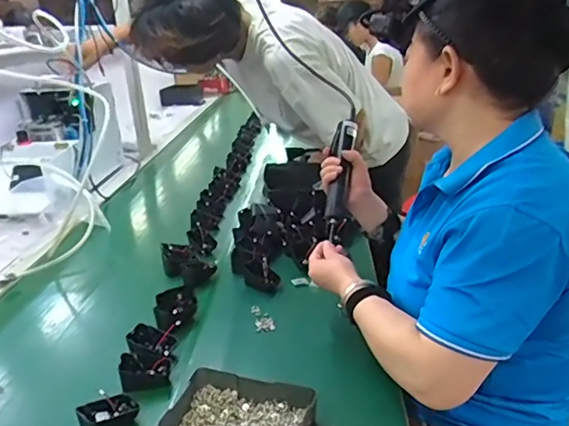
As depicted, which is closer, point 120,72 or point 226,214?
point 226,214

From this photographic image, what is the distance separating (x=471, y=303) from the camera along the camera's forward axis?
58.7 centimetres

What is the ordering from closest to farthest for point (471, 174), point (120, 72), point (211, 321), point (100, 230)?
1. point (471, 174)
2. point (211, 321)
3. point (100, 230)
4. point (120, 72)

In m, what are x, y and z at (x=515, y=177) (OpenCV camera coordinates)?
(0.279, -0.043, 0.614)

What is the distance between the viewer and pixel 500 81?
0.875 metres

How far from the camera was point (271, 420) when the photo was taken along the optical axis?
61.6 centimetres

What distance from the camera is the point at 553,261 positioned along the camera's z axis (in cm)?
58.1

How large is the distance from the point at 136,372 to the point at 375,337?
0.328 metres

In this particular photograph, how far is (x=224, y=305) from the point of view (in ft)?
2.926

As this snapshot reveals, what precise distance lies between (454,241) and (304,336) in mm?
306

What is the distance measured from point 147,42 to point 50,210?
474mm

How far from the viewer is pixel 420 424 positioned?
2.375ft

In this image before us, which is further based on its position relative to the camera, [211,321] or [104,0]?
[104,0]

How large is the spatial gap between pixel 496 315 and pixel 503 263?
0.209 feet

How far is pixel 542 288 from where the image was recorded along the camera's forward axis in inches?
23.16

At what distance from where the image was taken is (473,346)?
0.582 metres

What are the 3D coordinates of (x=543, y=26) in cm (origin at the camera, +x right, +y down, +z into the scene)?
(36.2, -26.0, 71.4)

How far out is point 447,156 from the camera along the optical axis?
802 mm

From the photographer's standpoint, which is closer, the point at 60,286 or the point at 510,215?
the point at 510,215

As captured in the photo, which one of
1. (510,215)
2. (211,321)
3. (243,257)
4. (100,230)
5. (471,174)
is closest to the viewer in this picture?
(510,215)

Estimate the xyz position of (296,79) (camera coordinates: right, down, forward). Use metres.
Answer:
(0.031, -0.337, 1.307)

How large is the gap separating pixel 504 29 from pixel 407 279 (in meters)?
0.404

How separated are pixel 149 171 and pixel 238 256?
0.952 meters
